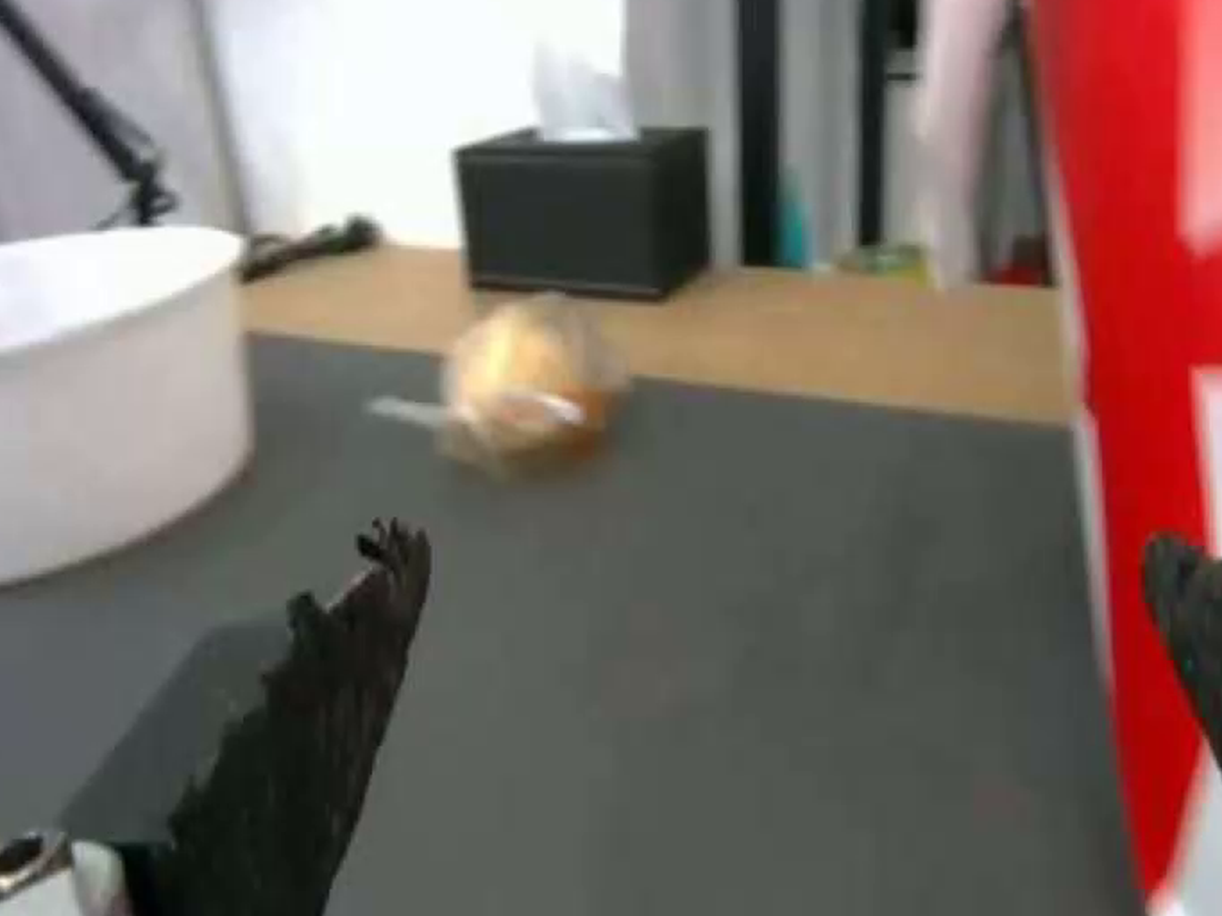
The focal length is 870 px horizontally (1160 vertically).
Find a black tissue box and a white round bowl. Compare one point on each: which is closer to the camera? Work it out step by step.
Black tissue box: pixel (580, 213), depth ≈ 74.9 cm
White round bowl: pixel (36, 392), depth ≈ 39.1 cm
Compare the depths: 39.1 < 74.9
Closer to the camera: white round bowl
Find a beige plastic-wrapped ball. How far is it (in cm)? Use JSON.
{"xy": [526, 392], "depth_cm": 48.3}
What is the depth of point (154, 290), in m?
0.562
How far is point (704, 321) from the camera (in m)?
0.712
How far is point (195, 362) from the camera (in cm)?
45.3
